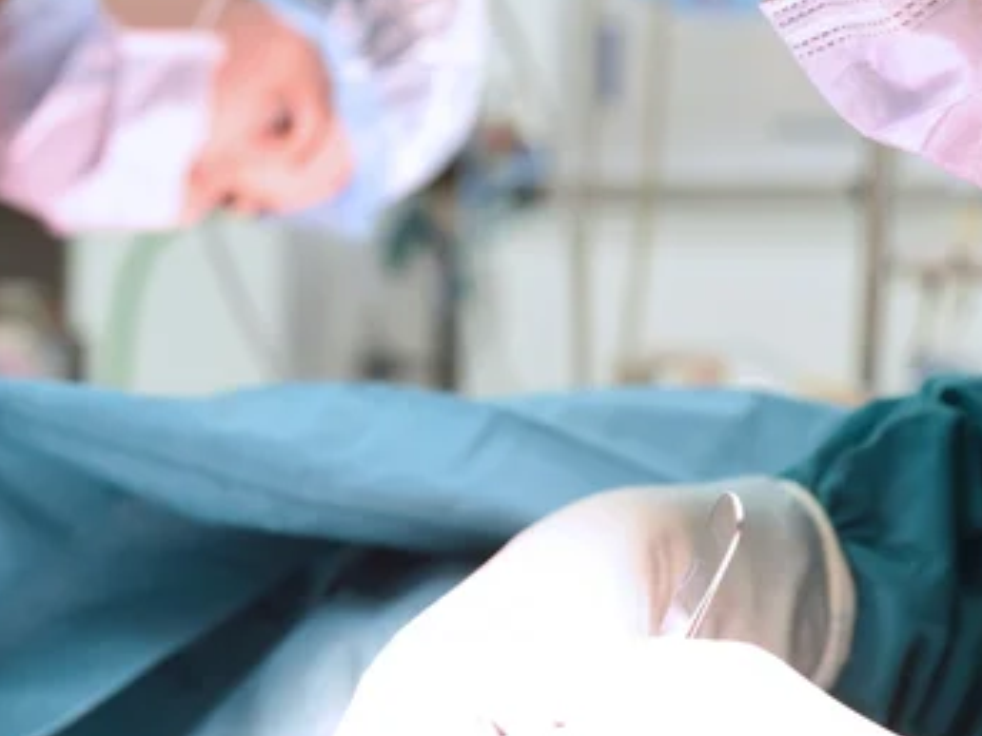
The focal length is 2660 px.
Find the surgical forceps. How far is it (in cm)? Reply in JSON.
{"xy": [729, 540], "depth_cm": 77.6}
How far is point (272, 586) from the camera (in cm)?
85.2
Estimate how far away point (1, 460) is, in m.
0.819
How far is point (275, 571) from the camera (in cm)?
85.2
